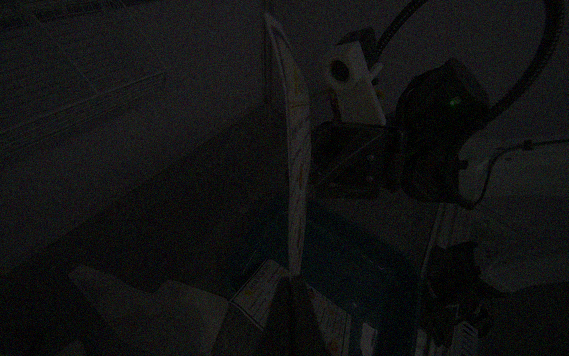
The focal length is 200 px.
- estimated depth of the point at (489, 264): 31.0 cm
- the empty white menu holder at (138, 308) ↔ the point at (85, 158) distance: 41.0 cm
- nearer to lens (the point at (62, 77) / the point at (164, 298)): The point at (164, 298)
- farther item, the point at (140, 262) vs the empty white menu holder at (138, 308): The point at (140, 262)
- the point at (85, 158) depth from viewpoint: 46.8 cm
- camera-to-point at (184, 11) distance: 50.0 cm
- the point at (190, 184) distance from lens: 58.2 cm
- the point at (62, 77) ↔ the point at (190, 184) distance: 31.8 cm
